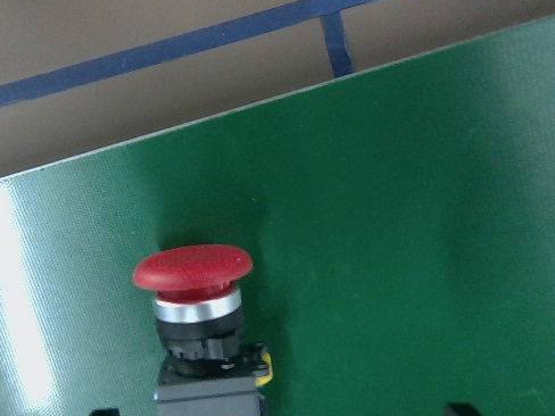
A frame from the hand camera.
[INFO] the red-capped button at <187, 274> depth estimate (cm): 16.2
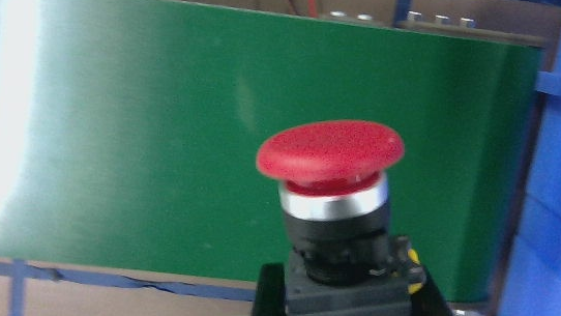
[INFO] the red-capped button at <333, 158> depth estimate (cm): 12.9
